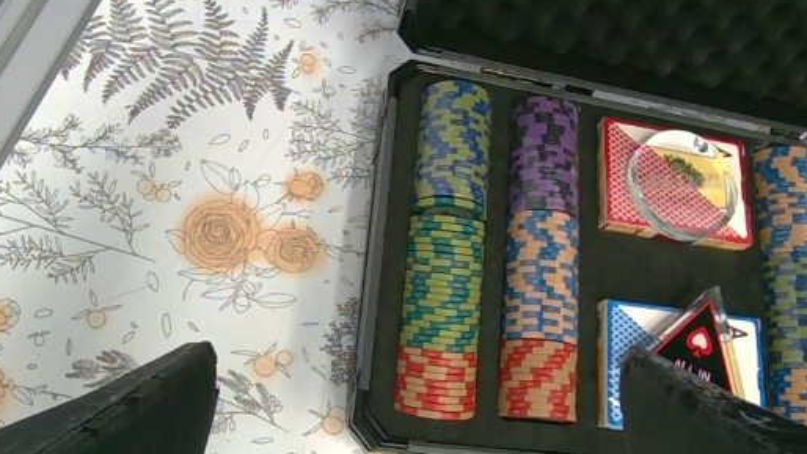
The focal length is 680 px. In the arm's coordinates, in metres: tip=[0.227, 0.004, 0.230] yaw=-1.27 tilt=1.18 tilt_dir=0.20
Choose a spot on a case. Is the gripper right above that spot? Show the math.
Case: at (795, 16)
Spot straight below the gripper: (322, 430)
Gap right in the picture ~ 0.237 m
Gap up in the picture ~ 0.215 m
Picture right, in the arm's axes = (cos(yaw), sin(yaw)) = (cos(-1.27), sin(-1.27)) = (0.296, -0.955)
Picture up, in the arm's axes = (-sin(yaw), cos(yaw)) = (0.955, 0.296)
Move = gap right * picture right + gap up * picture up = 0.237 * (0.296, -0.955) + 0.215 * (0.955, 0.296) = (0.275, -0.163) m
New position = tip + move = (0.227, 0.004) + (0.275, -0.163) = (0.502, -0.159) m
Length of the move = sqrt(0.275**2 + (-0.163)**2) = 0.320 m
Lined up (within 0.02 m)? 0.320 >= 0.02, so no
